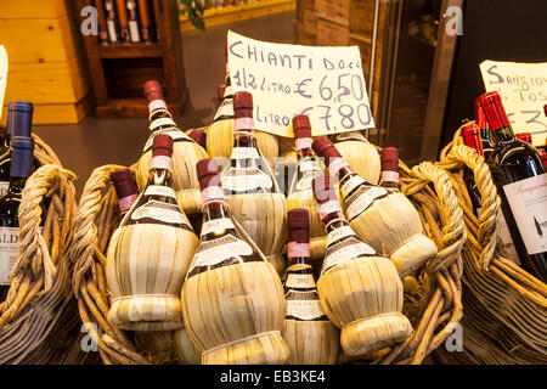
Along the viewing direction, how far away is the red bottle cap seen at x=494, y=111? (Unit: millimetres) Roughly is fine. Roughly 878 mm
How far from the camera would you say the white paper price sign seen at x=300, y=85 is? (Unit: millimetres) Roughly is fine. Roughly 974 mm
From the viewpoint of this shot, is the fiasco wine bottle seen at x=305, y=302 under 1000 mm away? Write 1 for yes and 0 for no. 1
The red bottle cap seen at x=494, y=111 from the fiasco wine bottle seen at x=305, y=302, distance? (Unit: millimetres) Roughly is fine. Roughly 398 mm
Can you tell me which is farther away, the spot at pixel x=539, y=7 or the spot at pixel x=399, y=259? The spot at pixel x=539, y=7
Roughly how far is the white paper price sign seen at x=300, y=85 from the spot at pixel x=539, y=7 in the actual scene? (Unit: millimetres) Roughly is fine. Roughly 663 mm
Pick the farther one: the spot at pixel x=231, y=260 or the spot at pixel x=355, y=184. The spot at pixel x=355, y=184
